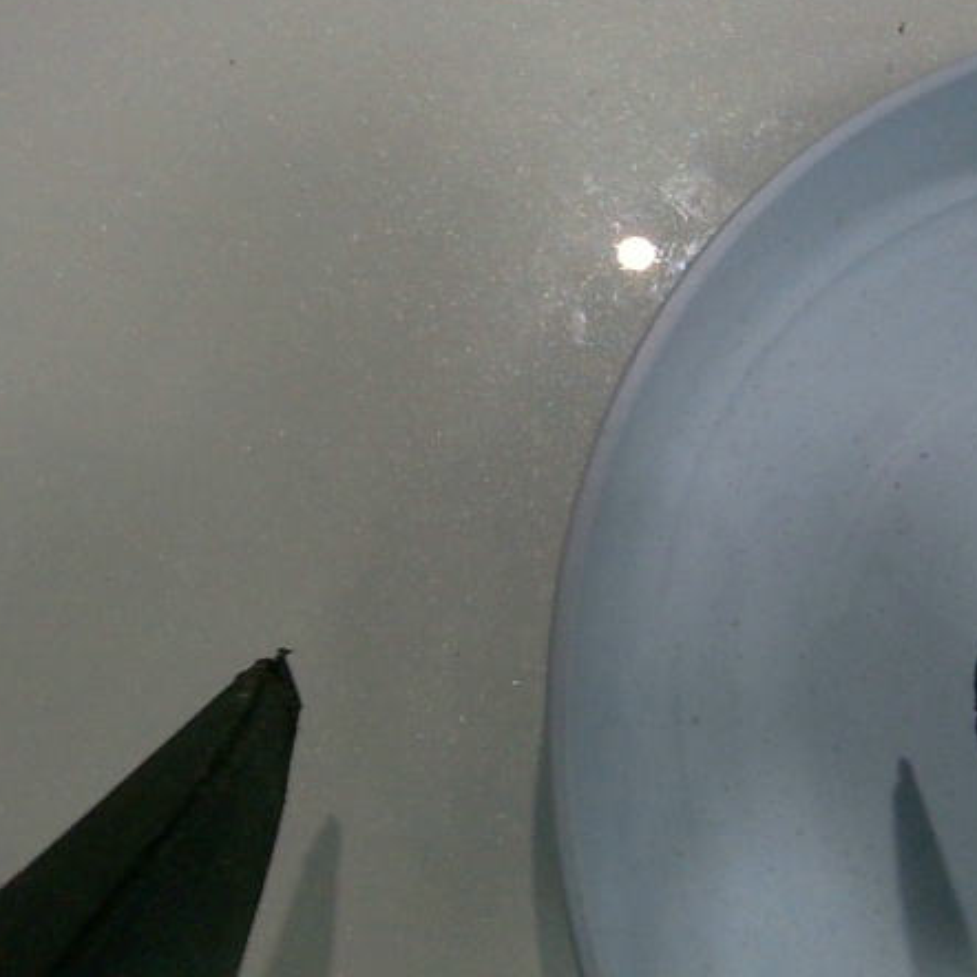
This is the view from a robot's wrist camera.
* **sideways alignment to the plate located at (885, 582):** right by 4.5 cm
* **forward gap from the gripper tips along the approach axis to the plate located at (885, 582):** 2.9 cm
